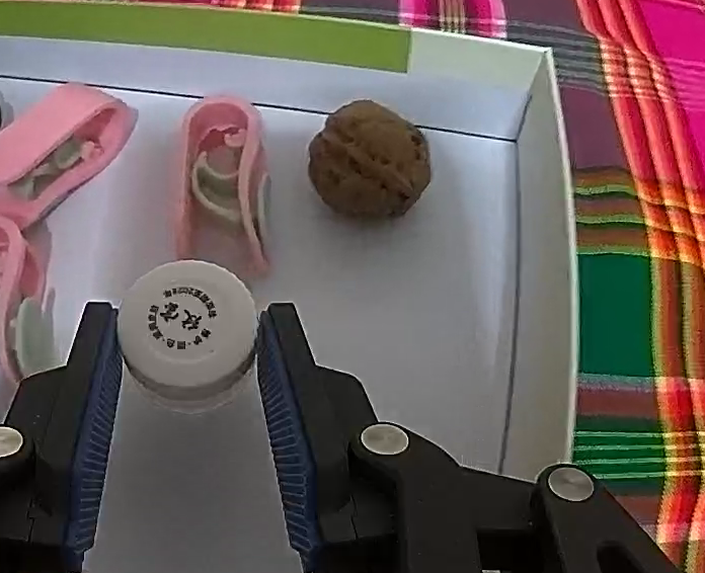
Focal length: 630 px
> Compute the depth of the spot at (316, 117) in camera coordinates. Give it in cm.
17.8 centimetres.
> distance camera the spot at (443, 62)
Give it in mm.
157 millimetres.
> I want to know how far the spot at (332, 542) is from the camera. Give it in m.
0.076 metres.
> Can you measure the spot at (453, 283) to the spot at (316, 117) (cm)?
6.5 centimetres.
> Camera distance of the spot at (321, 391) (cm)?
9.7 centimetres.
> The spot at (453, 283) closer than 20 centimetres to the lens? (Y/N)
Y.
